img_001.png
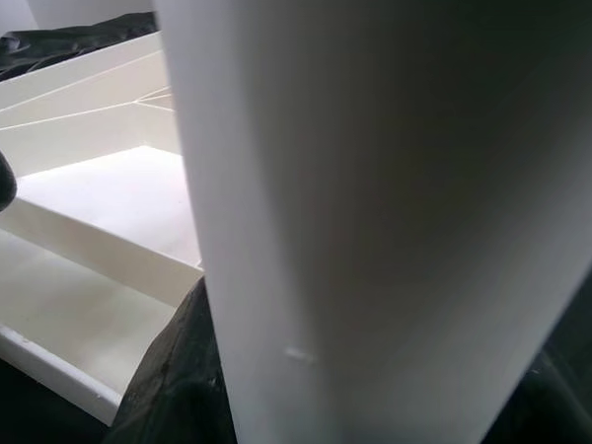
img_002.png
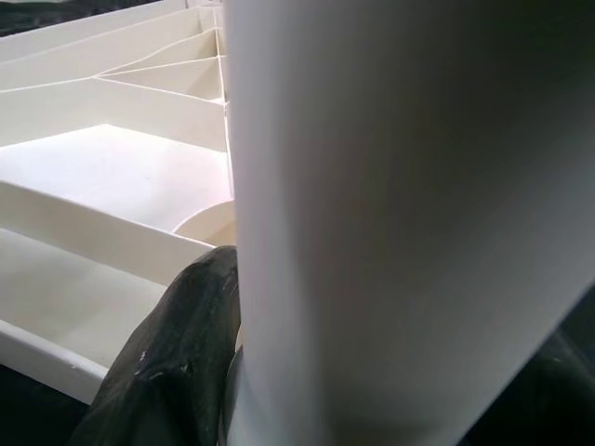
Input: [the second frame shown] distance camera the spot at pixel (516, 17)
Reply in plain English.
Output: The distance between the lens and the spot at pixel (516, 17) is 1.7 inches.
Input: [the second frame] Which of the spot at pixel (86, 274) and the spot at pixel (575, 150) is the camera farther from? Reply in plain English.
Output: Comparing the spot at pixel (575, 150) and the spot at pixel (86, 274), the more distant object is the spot at pixel (86, 274).
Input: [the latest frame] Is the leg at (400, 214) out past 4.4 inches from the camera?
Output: no
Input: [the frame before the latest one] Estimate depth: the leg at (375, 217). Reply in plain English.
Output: Relative to the camera, the leg at (375, 217) sits at a depth of 2.2 inches.
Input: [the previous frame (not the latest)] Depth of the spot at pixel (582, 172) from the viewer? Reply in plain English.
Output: The spot at pixel (582, 172) is at a depth of 2.5 inches.
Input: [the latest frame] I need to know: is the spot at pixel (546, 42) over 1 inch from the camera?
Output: yes
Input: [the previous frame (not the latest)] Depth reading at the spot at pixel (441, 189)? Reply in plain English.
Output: In camera coordinates, the spot at pixel (441, 189) has a depth of 2.1 inches.
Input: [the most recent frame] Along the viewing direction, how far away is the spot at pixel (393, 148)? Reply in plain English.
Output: The photo places the spot at pixel (393, 148) at a depth of 2.0 inches.
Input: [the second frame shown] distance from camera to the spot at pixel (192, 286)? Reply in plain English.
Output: The distance from the camera to the spot at pixel (192, 286) comes out to 2.7 inches.
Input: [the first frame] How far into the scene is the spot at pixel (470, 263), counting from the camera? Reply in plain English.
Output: The distance from the camera to the spot at pixel (470, 263) comes out to 2.4 inches.
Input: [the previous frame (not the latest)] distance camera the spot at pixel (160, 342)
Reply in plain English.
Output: The distance from the camera to the spot at pixel (160, 342) is 2.7 inches.
